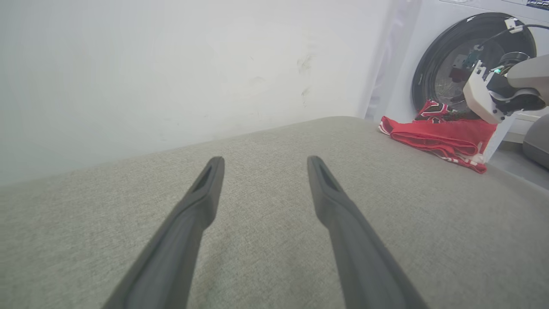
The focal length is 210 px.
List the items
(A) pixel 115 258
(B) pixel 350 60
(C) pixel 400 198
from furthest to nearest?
1. (B) pixel 350 60
2. (C) pixel 400 198
3. (A) pixel 115 258

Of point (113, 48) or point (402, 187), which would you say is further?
point (113, 48)

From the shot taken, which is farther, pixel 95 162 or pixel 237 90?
pixel 237 90

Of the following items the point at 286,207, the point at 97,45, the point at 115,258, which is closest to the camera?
the point at 115,258

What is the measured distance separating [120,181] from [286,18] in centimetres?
58.6

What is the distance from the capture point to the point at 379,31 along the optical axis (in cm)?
74.9

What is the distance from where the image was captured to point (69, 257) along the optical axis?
0.469 feet

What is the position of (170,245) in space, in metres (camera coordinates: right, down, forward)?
(-0.032, 0.030, 0.064)

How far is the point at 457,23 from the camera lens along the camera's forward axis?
657mm

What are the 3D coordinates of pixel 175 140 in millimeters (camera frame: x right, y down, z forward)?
(-245, -18, 521)

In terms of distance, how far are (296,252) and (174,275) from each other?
0.131m

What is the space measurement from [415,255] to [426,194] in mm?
124

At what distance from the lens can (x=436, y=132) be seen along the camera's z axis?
0.378 meters

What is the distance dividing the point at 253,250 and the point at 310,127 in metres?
0.344

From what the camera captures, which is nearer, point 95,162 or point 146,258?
point 146,258

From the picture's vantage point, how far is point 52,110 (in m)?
0.349

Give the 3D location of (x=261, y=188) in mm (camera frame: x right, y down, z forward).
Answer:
(-15, 47, 243)

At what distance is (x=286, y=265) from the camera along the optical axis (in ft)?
0.522

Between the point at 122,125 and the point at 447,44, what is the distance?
3.223 feet

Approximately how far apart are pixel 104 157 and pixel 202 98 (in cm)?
24.7

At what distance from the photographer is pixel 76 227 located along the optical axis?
0.168 meters

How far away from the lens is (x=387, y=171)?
1.037 feet

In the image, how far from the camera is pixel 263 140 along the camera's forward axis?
1.234ft
